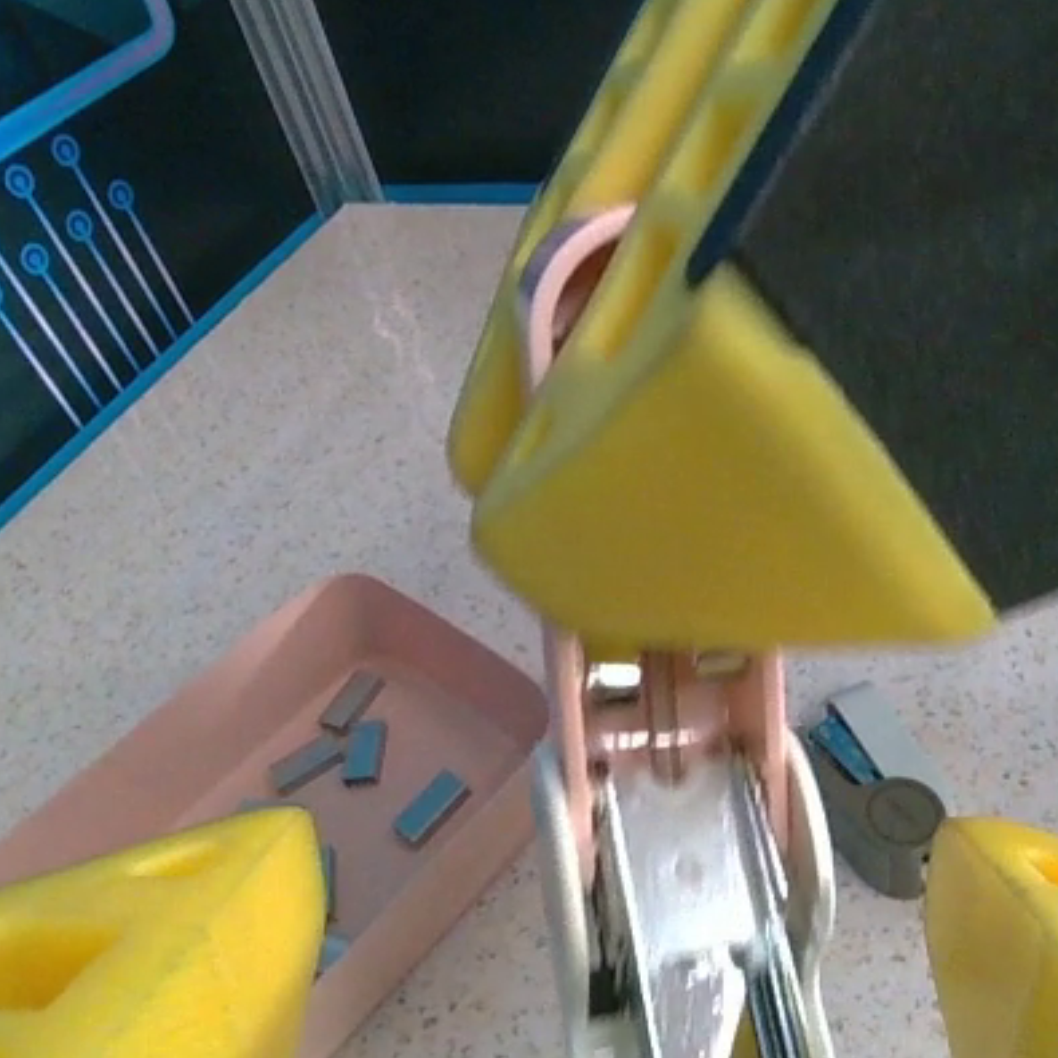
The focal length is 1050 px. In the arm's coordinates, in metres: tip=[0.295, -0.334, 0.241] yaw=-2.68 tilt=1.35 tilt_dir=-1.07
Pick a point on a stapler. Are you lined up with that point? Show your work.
Stapler: pixel (673, 946)
Spot straight below the gripper: (633, 909)
Error right in the image ≈ 0.003 m
Error up in the image ≈ -0.003 m
Image right, in the arm's axes = (cos(yaw), sin(yaw)) = (cos(-2.68), sin(-2.68)) = (-0.895, -0.445)
Image up, in the arm's axes = (-sin(yaw), cos(yaw)) = (0.445, -0.895)
Move = error right · image right + error up · image up = 0.003 · (-0.895, -0.445) + (-0.003) · (0.445, -0.895) = (-0.004, 0.001) m
Goal = tip + move = (0.295, -0.334) + (-0.004, 0.001) = (0.291, -0.333) m
Length of the move = √((-0.004)² + 0.001²) = 0.004 m
Lined up (within 0.02 m)? 0.004 < 0.02, so yes
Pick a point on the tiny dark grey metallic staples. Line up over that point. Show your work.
Tiny dark grey metallic staples: pixel (432, 802)
Spot straight below the gripper: (633, 909)
Error right in the image ≈ -0.110 m
Error up in the image ≈ 0.160 m
Image right, in the arm's axes = (cos(yaw), sin(yaw)) = (cos(-2.68), sin(-2.68)) = (-0.895, -0.445)
Image up, in the arm's axes = (-sin(yaw), cos(yaw)) = (0.445, -0.895)
Move = error right · image right + error up · image up = -0.110 · (-0.895, -0.445) + 0.160 · (0.445, -0.895) = (0.170, -0.094) m
Goal = tip + move = (0.295, -0.334) + (0.170, -0.094) = (0.465, -0.428) m
Length of the move = √(0.170² + (-0.094)²) = 0.194 m
Lined up to begin with (within 0.02 m)? 0.194 ≥ 0.02, so no
